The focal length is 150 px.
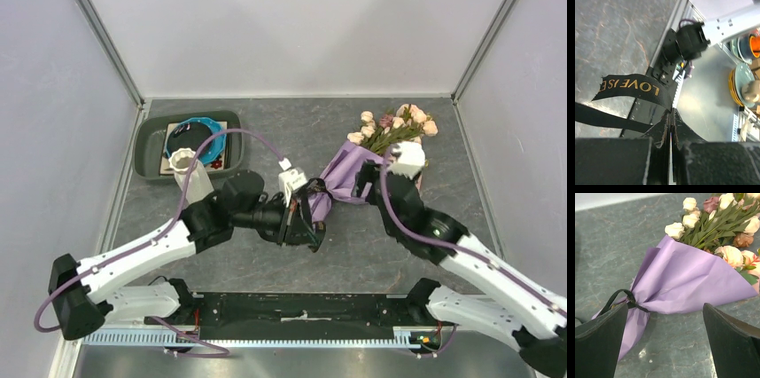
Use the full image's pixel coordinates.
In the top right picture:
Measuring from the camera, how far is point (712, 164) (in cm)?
3.0

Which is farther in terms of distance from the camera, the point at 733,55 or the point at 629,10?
the point at 733,55

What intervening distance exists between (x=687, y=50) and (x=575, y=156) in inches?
14.69

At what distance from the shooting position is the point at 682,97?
497 millimetres

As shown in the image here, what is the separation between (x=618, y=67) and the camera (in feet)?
1.244

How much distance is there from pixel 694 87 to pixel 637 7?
314 millimetres

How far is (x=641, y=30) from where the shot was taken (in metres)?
0.445

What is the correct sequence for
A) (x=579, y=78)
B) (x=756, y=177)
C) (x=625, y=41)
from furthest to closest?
1. (x=625, y=41)
2. (x=579, y=78)
3. (x=756, y=177)

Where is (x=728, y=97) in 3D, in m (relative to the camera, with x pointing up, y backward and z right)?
(-0.022, -0.682, 0.281)

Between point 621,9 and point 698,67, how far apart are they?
0.325 metres

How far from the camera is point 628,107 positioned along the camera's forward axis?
0.376 metres

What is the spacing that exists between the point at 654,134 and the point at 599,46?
0.341 meters

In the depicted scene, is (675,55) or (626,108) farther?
(675,55)

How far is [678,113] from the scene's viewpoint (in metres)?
0.127

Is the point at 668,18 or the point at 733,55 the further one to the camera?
the point at 733,55

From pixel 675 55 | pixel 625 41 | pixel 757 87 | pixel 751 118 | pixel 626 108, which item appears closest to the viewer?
pixel 626 108

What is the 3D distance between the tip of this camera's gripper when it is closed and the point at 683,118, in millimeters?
344

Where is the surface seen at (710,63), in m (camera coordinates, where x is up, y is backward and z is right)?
(0.124, -0.639, 0.182)

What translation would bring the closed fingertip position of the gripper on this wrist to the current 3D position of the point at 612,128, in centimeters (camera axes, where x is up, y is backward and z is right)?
(-6.2, -19.4, -12.8)

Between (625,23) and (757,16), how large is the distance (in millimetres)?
334

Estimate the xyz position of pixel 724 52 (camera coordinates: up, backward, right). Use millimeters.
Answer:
(200, -738, 282)

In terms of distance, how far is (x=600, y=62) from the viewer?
0.354 metres

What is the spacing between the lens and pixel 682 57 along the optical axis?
0.437m

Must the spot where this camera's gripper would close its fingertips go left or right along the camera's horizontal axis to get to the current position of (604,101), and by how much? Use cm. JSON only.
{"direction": "left", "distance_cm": 14.4}

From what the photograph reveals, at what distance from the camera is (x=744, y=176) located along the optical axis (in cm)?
2.8

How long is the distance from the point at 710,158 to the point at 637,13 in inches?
19.53

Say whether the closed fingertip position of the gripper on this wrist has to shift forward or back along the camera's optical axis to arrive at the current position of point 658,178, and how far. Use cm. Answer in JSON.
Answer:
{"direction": "back", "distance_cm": 9.3}
